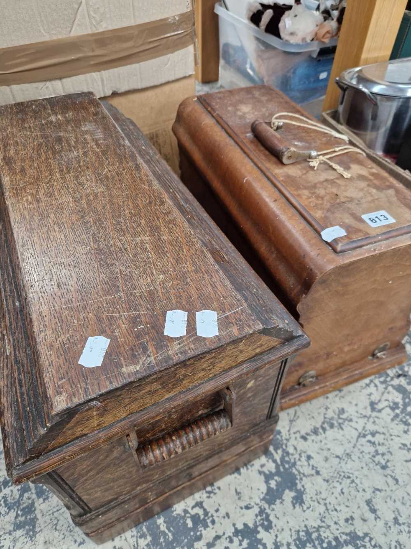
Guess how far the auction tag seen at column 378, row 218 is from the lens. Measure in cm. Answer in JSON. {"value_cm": 64.5}
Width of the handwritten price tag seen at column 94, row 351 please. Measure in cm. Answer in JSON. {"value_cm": 2.0}
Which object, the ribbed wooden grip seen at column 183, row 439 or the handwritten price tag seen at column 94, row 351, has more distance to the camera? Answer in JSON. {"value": "ribbed wooden grip"}
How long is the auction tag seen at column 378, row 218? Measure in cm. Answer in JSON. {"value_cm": 4.0}
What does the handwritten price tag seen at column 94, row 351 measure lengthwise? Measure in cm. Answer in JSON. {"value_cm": 3.2}
